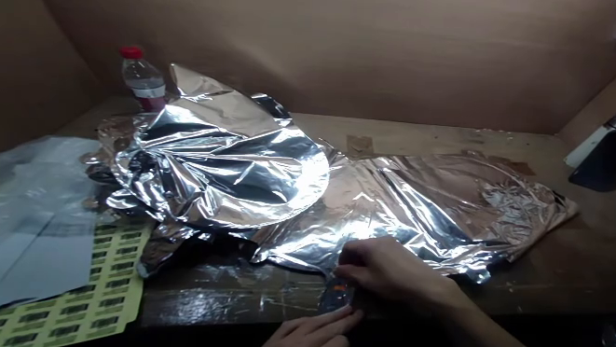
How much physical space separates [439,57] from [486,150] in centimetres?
31.5

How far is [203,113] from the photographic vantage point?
555mm

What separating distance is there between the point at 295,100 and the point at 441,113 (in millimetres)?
374

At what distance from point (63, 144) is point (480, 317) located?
0.693m

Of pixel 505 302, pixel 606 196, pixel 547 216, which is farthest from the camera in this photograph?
pixel 606 196

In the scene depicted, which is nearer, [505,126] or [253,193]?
[253,193]

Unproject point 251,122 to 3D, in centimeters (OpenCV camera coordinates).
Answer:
(-9.7, -12.4, 57.2)

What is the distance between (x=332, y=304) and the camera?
14.78 inches

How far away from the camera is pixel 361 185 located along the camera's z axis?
53.7 centimetres

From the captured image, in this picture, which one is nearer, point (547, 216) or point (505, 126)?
point (547, 216)

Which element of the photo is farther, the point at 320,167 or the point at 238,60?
the point at 238,60

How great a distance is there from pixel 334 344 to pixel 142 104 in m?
0.679

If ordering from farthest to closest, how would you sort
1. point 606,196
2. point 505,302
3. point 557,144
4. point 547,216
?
point 557,144
point 606,196
point 547,216
point 505,302

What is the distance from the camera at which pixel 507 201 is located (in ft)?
1.633

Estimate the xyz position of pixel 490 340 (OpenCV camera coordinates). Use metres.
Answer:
(0.183, 0.226, 0.269)

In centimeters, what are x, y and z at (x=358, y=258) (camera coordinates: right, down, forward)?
(6.4, 14.1, 36.6)

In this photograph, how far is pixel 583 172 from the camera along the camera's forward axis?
54.6 centimetres

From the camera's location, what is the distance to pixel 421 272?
322 millimetres

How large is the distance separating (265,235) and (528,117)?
75.4cm

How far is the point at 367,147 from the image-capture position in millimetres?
650

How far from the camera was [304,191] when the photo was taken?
1.535ft

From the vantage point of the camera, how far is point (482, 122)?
0.716 meters

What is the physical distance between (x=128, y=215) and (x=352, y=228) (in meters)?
0.325
